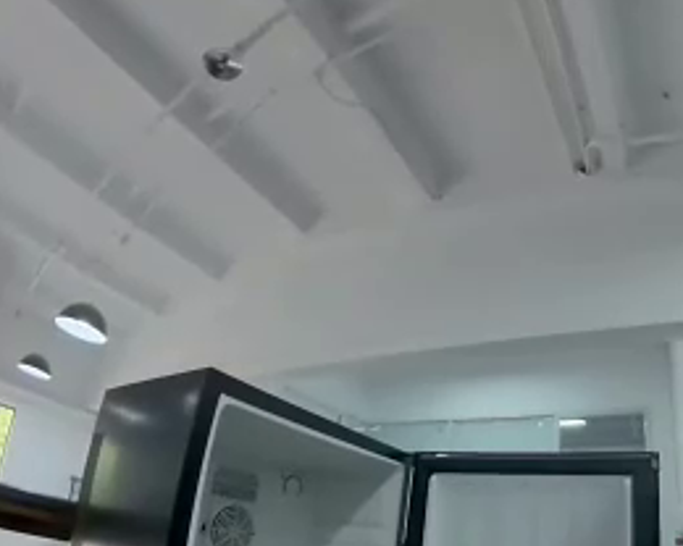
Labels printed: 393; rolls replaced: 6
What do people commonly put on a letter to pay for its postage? A stamp
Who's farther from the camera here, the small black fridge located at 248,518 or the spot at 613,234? the spot at 613,234
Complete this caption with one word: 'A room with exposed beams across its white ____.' Ceiling
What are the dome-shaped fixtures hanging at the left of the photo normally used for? They are normally used to light up a room.
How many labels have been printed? 393 labels
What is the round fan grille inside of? The open black appliance
